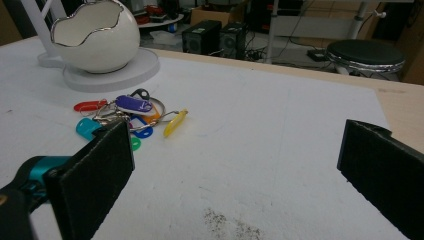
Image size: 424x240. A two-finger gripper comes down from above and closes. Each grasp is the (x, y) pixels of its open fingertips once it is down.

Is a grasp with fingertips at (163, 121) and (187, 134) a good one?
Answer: Yes

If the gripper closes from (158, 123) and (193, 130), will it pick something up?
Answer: Yes

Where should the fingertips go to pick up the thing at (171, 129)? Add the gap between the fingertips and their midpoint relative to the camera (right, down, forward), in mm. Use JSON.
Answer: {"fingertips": [[160, 119], [194, 132]], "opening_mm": 51, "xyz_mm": [-43, 8, 267]}

